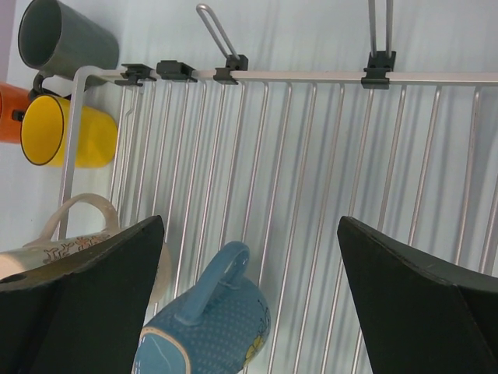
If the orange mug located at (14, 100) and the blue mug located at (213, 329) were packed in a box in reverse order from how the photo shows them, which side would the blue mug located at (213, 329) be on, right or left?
left
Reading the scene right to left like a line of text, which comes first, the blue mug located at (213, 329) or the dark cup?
the blue mug
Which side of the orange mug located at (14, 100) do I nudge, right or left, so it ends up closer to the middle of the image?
left
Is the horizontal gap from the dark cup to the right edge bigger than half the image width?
yes
